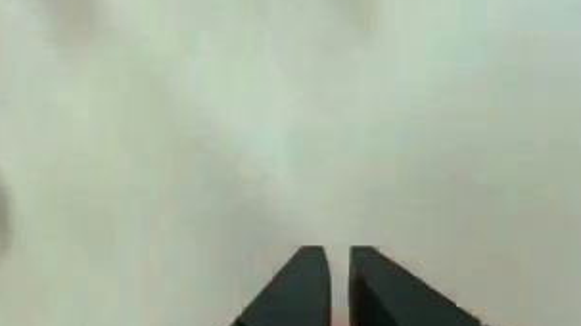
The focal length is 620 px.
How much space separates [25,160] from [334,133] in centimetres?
13.0

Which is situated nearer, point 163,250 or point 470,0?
point 470,0

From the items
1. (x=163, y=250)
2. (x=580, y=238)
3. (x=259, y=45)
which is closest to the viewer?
(x=580, y=238)

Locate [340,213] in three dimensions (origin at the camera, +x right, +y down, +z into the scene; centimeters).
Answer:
(1.7, 1.7, 20.9)

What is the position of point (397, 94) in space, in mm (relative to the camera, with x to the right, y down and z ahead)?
(34, -22, 198)

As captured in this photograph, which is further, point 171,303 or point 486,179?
point 171,303

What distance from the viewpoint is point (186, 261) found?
0.756ft

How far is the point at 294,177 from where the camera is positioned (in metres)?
0.213

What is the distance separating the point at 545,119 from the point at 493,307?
2.36 inches

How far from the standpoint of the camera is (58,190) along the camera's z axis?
0.246 m

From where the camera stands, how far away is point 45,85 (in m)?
0.243

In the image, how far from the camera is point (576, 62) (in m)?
0.181

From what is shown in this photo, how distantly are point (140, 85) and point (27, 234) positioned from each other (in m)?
0.083

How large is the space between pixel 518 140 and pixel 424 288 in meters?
0.115

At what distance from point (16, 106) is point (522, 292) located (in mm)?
201

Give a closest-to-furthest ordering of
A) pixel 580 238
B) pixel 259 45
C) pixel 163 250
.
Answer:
1. pixel 580 238
2. pixel 259 45
3. pixel 163 250

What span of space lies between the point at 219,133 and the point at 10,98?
0.094 meters

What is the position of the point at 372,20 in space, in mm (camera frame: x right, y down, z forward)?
(26, -45, 199)

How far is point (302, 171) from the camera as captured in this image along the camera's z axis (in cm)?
21.2

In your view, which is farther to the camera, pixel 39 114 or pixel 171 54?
pixel 39 114

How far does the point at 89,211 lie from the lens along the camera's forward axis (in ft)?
0.797

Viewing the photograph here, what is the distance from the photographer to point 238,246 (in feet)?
0.731

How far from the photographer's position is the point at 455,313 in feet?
0.258
